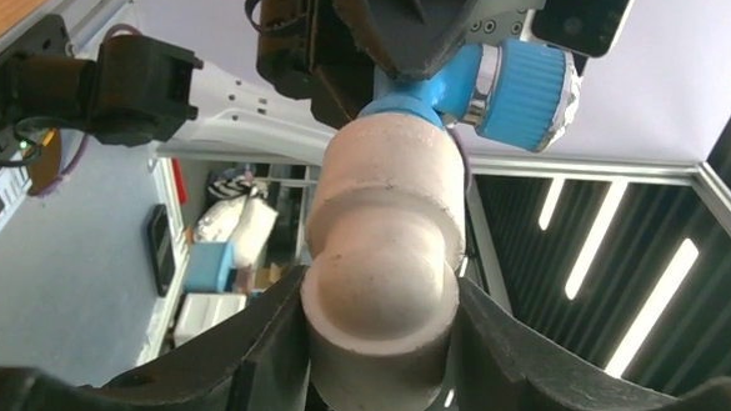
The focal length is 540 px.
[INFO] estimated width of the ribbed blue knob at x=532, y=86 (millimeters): 25
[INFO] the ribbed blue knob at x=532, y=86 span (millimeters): 36
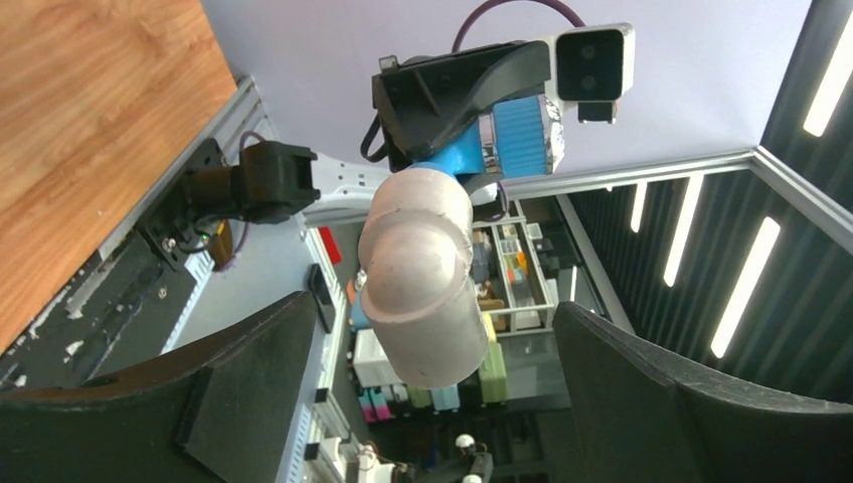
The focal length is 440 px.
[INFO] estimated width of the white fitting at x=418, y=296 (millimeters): 31
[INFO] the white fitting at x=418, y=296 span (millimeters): 72
